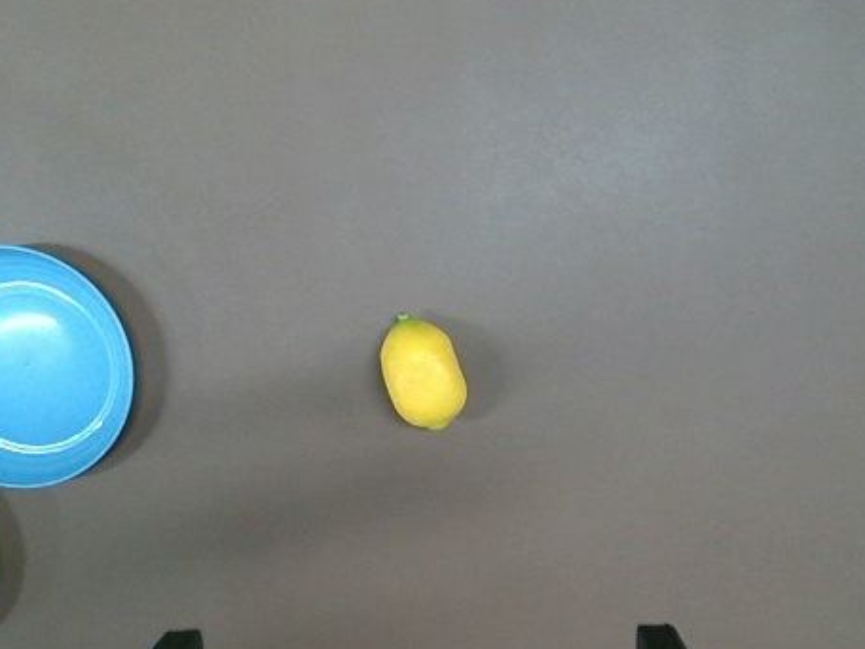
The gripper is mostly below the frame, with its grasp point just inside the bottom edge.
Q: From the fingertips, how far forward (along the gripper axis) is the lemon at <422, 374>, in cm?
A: 38.3 cm
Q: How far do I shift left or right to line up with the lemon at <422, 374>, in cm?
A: 2.2 cm left
